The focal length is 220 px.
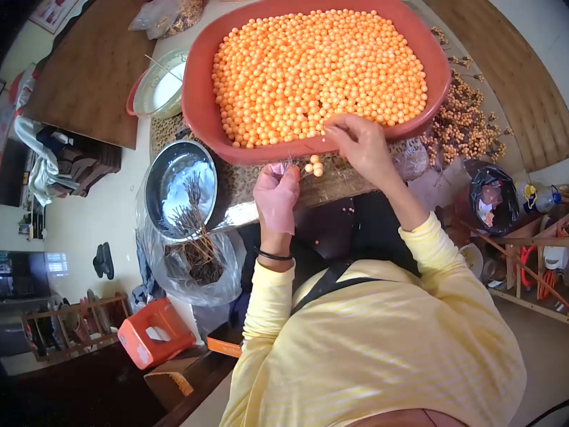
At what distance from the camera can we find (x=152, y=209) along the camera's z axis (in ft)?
1.426

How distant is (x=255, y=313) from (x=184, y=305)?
0.856m

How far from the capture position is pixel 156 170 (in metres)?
0.434

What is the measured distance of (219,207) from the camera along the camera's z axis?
16.50 inches

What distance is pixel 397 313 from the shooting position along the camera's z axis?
0.728 ft

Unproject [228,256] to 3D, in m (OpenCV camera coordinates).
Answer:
(-0.206, 0.153, 0.767)

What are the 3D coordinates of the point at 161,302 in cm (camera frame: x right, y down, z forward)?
(-67.6, 47.5, 98.4)

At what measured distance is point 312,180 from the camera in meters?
0.387

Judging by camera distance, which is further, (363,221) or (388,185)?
(363,221)

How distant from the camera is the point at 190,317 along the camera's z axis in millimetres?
965

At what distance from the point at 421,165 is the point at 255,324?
1.340 feet

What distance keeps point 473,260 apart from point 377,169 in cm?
69.4

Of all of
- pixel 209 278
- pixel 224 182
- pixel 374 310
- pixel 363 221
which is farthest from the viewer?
pixel 209 278

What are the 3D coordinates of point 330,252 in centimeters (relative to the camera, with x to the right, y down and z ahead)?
(18.4, 15.5, 85.8)

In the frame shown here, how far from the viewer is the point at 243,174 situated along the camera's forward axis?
0.412m

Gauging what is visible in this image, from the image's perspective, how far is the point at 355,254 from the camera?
48.1cm

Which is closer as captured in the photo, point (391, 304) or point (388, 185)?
point (391, 304)

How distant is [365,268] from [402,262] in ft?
0.473

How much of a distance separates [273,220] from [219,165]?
19.1 centimetres

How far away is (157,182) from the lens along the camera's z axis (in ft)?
1.448

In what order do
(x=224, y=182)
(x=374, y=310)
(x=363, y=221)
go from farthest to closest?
(x=363, y=221) → (x=224, y=182) → (x=374, y=310)

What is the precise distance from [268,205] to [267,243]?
0.180ft
